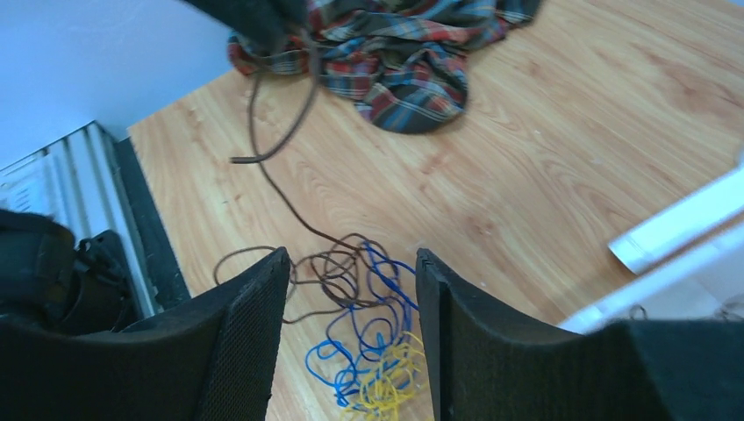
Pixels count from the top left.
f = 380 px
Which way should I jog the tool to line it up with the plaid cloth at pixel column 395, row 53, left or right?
Right.
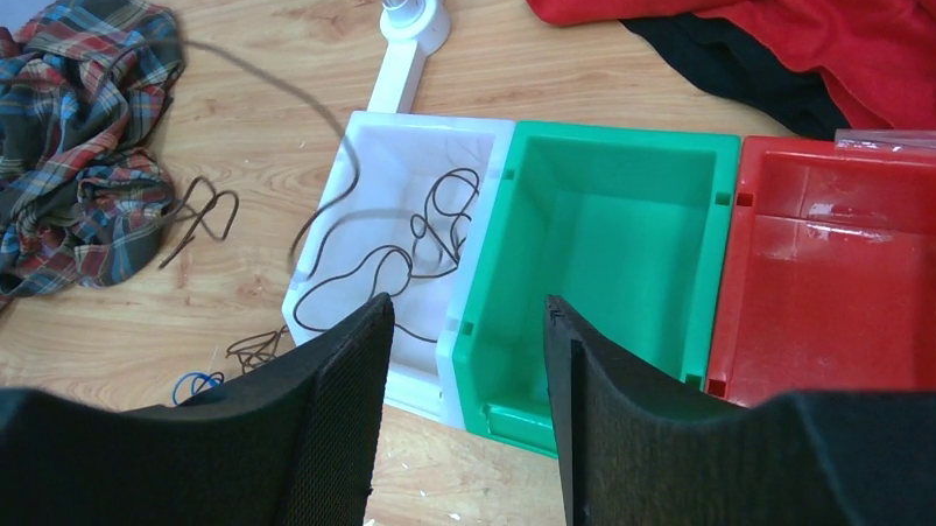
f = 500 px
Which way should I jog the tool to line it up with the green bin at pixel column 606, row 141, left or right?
Right.
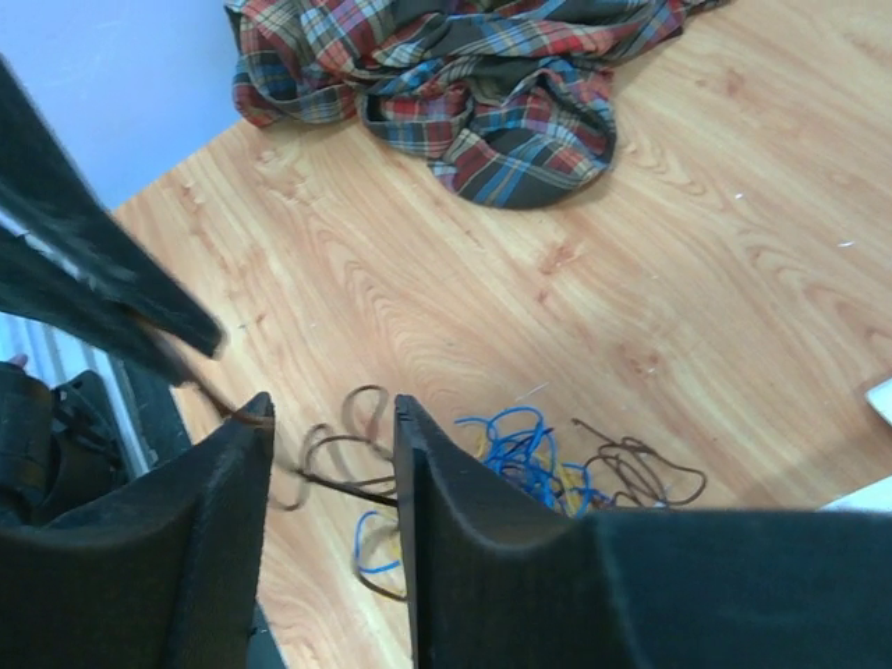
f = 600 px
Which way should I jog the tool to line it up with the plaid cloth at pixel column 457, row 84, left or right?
Right.
